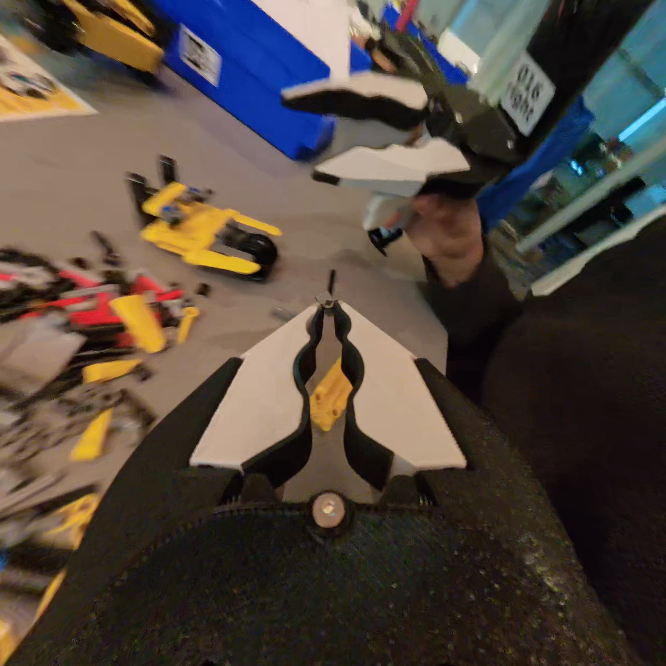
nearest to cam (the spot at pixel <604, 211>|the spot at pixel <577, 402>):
The spot at pixel <577, 402>
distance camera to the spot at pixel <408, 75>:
19.3 cm
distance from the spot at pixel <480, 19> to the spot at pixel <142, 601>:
764.3 cm
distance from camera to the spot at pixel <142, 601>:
4.1 cm
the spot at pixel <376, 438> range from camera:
6.9 cm
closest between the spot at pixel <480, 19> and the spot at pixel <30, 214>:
The spot at pixel <30, 214>
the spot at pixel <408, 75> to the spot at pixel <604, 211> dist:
503.1 cm
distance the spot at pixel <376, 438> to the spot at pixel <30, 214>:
23.5 cm
